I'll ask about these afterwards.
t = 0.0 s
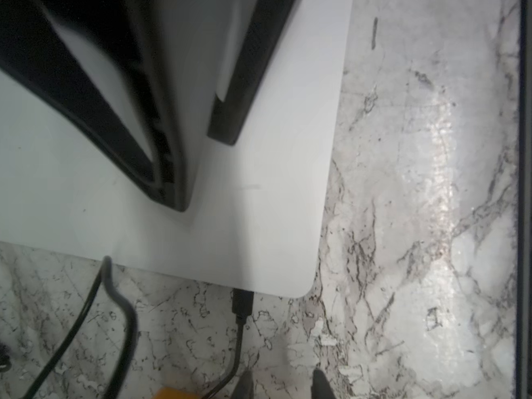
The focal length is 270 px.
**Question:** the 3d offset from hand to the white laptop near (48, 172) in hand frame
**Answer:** 113 mm left, then 52 mm up, then 70 mm forward

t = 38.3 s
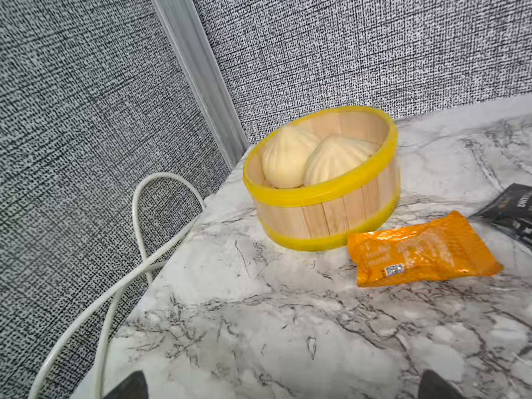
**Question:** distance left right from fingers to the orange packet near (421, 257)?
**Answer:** 102 mm right

